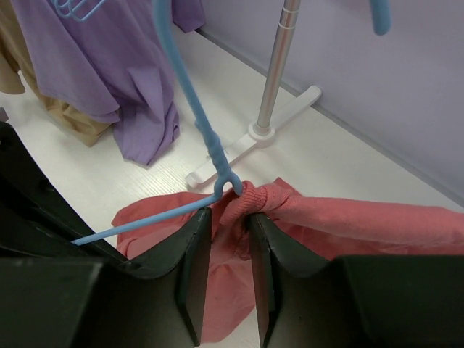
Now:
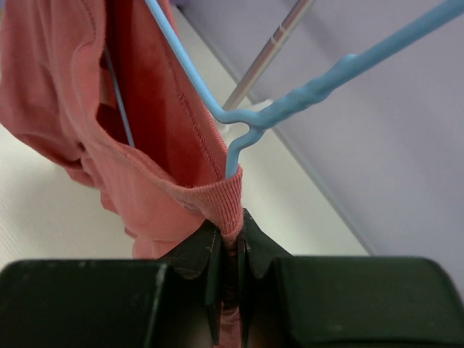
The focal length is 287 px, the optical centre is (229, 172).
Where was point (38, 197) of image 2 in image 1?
hidden
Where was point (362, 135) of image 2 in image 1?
[434, 88]
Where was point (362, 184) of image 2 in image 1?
[455, 144]
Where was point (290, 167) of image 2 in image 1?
[357, 150]
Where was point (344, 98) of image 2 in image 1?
[397, 52]
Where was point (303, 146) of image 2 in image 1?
[366, 122]
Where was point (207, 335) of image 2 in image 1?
on the gripper
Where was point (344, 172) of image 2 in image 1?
[427, 137]
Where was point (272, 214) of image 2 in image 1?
hidden
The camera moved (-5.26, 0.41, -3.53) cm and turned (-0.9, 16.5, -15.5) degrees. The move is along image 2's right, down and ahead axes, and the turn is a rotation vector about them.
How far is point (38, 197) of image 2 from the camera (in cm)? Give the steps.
Same point in image 1: hidden, so can't triangulate
Depth ≈ 42.7 cm
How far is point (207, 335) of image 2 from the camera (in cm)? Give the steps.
Same point in image 1: it moves with the camera, so can't triangulate
Depth ≈ 8.0 cm
